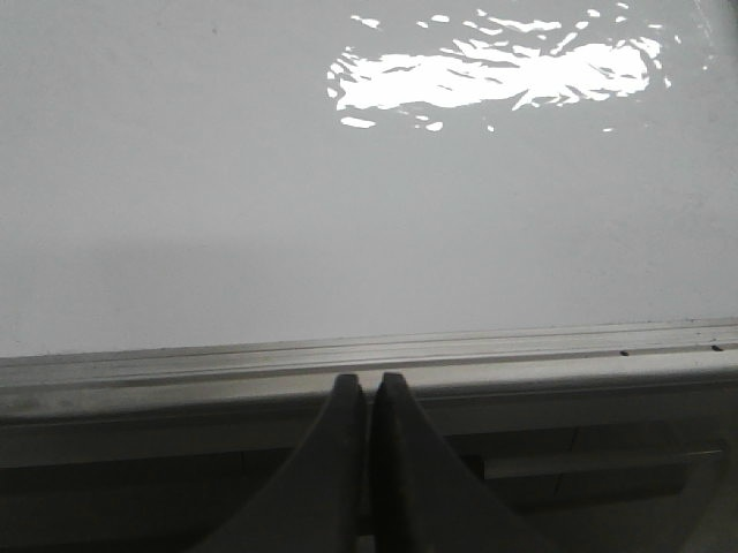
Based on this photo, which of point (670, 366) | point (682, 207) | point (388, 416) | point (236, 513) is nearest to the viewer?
point (236, 513)

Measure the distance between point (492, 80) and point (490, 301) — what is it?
0.09 metres

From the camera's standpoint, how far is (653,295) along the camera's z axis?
0.702 feet

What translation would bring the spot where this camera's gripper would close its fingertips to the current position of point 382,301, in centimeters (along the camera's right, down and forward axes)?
(0.5, -1.6, 8.9)

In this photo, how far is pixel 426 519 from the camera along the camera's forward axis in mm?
67

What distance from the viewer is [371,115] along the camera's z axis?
0.22 m

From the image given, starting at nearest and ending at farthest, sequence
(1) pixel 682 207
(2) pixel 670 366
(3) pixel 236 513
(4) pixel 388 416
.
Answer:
(3) pixel 236 513 → (4) pixel 388 416 → (2) pixel 670 366 → (1) pixel 682 207

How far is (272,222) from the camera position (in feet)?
0.68

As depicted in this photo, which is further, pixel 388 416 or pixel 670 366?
pixel 670 366

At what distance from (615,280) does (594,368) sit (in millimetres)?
42

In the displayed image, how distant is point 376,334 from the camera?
0.20m

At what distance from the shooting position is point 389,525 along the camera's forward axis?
0.09m

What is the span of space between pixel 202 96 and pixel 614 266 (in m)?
0.17

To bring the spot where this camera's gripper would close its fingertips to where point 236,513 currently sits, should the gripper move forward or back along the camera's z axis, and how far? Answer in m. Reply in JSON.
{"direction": "back", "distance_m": 0.048}

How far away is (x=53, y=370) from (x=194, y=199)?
0.07 metres

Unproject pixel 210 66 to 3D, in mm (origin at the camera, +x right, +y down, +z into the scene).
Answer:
(-59, -70, 212)

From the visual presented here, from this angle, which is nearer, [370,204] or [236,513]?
[236,513]

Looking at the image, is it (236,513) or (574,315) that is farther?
(574,315)

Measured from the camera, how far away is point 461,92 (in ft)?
0.72

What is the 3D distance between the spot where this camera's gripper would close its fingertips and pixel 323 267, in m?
0.10

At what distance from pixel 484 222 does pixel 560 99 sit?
5.9cm

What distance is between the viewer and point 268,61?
0.21 m

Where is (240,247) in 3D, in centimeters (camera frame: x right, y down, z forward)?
(-4.6, -0.2, 20.4)

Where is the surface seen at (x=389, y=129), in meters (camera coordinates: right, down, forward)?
(0.007, -0.047, 0.216)

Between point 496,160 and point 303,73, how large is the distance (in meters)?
0.08

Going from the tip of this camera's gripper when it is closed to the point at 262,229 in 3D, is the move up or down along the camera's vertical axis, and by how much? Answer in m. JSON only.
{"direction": "up", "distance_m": 0.042}

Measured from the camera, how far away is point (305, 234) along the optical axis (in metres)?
0.21
